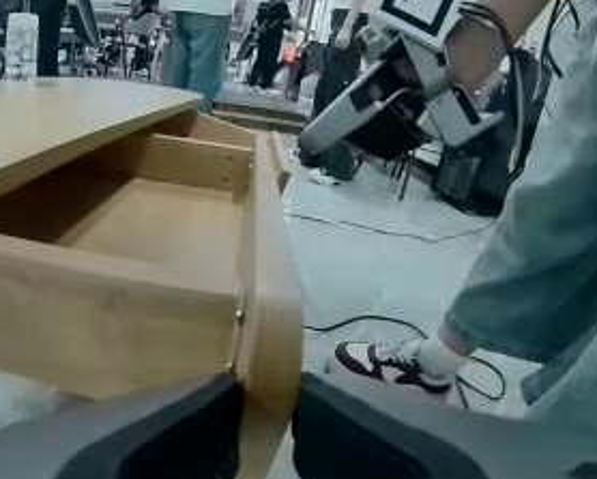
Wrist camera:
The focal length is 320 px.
Depth of the point at (x=177, y=160) from the viewer? I need it in centimetres.
Answer:
I'd estimate 44.4cm.
I need to know which is nearer the camera, the point at (x=24, y=50) or the point at (x=464, y=185).
Answer:
The point at (x=24, y=50), I think.
What's the distance to the point at (x=469, y=329) from the camera position? I need it in centimetres.
Answer:
Close to 54.6cm.
Which is nearer in depth, the point at (x=357, y=177) or the point at (x=396, y=1)?
Answer:
The point at (x=396, y=1), I think.
From this vantage point, how far off is the point at (x=413, y=190)? I need it in centimetres.
Answer:
Around 237.4cm.
